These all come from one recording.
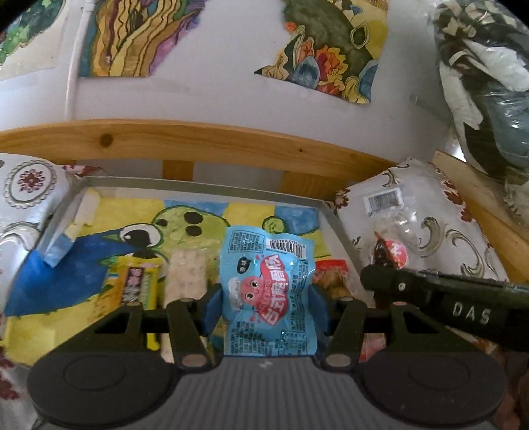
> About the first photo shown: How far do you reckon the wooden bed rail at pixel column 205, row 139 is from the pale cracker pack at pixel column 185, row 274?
19.4 cm
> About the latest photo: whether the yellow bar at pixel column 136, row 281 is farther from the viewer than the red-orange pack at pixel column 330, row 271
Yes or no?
No
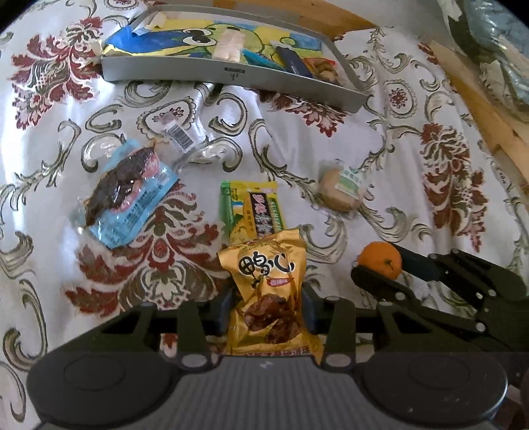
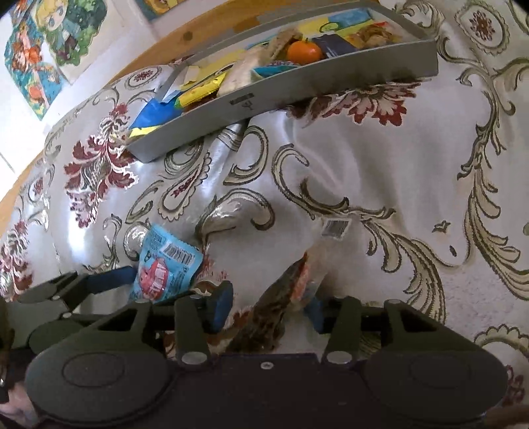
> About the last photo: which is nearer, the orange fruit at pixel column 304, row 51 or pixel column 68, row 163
The orange fruit at pixel column 304, row 51
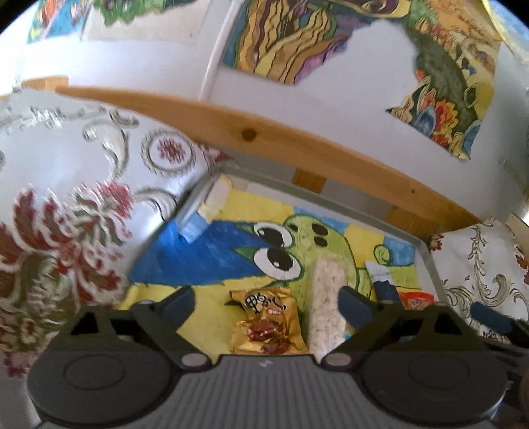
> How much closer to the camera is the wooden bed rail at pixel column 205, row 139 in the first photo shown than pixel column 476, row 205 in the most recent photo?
13.1 cm
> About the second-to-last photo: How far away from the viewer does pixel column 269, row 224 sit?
18.3 cm
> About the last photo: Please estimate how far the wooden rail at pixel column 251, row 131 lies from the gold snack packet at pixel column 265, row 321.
25.1 cm
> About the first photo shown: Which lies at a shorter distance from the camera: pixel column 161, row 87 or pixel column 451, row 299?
Pixel column 451, row 299
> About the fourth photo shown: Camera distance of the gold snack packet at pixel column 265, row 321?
19.1 cm
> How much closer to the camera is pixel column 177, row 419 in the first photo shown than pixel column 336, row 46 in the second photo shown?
33.2 cm
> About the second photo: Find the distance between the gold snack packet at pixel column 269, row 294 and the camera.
14.0 cm
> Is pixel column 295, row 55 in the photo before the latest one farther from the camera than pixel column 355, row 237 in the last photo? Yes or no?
No
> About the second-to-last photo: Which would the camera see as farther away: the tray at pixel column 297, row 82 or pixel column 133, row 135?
Pixel column 133, row 135
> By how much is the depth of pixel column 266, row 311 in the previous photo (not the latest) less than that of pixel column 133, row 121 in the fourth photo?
10.7 cm
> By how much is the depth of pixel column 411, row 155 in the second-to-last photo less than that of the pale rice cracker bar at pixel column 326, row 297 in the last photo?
7.6 cm
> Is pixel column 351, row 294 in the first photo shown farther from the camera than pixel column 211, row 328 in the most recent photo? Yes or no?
Yes
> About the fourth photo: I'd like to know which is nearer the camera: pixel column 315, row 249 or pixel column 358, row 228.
Pixel column 315, row 249
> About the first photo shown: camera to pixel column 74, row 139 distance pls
23.9 cm
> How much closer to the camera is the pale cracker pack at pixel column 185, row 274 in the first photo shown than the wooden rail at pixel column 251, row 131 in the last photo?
11.9 cm
